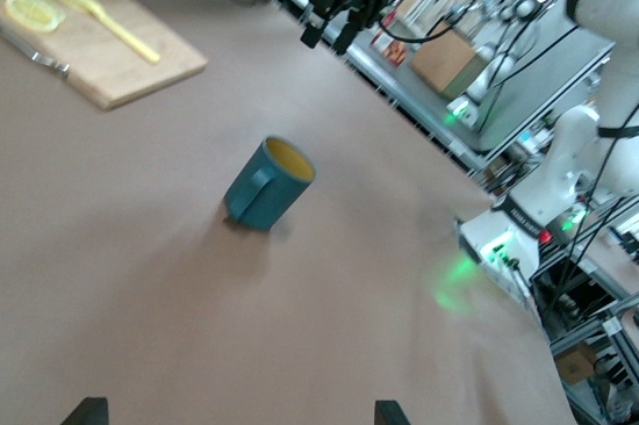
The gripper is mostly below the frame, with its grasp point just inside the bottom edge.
Input: How far must the end effector move forward until its tips are level with the cup at 267,181?
Output: 36.6 cm.
Input: sideways + vertical offset from gripper axis to the cup at 267,181
Output: Right: 0.6 cm, then up: 9.6 cm.
